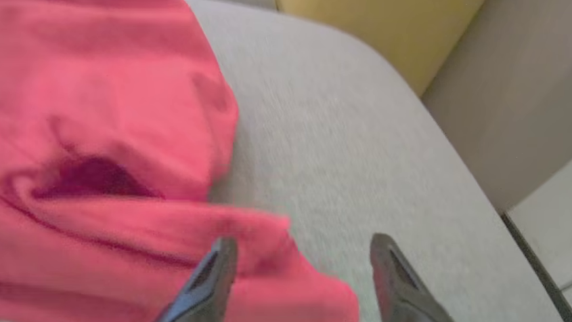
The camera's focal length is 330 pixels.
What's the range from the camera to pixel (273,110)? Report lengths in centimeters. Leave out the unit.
29.3

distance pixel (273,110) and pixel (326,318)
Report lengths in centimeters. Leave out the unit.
18.1

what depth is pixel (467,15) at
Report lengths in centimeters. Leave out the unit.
59.4

